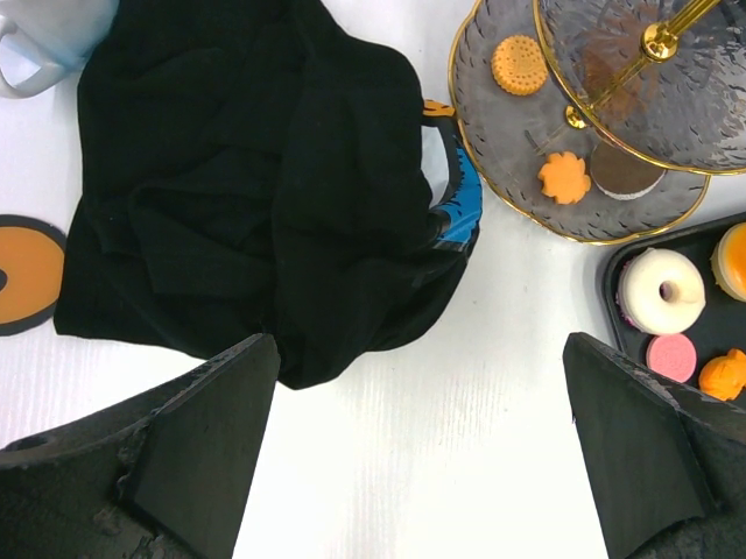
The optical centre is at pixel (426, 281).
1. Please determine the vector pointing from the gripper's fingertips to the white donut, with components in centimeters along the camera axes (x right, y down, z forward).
(19.2, -1.3, 25.9)
